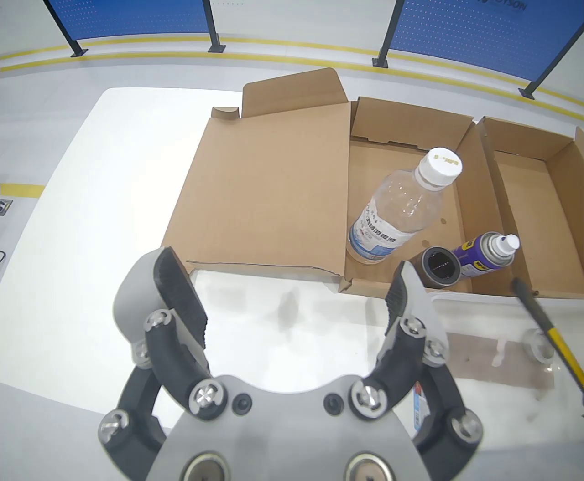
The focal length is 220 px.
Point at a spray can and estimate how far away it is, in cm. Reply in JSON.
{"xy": [491, 251], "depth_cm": 23.3}
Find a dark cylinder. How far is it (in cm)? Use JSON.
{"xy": [436, 266], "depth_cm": 27.2}
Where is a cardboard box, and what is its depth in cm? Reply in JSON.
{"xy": [278, 181], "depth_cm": 33.3}
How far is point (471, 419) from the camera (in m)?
0.063
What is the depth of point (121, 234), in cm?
34.0
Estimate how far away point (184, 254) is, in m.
0.318
